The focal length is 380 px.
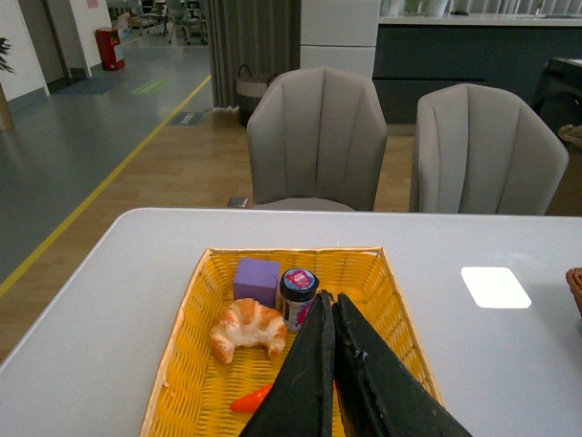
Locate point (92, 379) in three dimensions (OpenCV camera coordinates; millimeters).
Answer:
(-246, 200, 467)

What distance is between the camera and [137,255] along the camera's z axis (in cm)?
69.8

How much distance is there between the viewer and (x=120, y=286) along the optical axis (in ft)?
2.043

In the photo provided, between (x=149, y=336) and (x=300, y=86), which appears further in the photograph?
(x=300, y=86)

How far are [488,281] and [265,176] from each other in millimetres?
796

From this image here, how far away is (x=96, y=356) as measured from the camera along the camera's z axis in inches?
19.66

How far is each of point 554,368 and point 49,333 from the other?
685mm

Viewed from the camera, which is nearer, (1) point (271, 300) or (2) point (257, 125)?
(1) point (271, 300)

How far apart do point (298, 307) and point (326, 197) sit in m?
0.859

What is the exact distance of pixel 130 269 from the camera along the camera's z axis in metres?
0.661

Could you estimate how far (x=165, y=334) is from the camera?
1.736 feet

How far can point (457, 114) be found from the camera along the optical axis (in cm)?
104.3

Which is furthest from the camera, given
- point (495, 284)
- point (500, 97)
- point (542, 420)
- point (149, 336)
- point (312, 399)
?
point (500, 97)

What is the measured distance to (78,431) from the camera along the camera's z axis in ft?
1.349

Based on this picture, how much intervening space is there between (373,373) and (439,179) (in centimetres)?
106.4

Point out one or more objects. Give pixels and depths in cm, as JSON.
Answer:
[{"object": "yellow tray", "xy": [194, 375], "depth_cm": 43.9}]

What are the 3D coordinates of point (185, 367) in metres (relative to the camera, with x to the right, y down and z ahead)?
(-0.120, 0.169, 0.428)

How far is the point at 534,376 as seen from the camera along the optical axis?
471mm
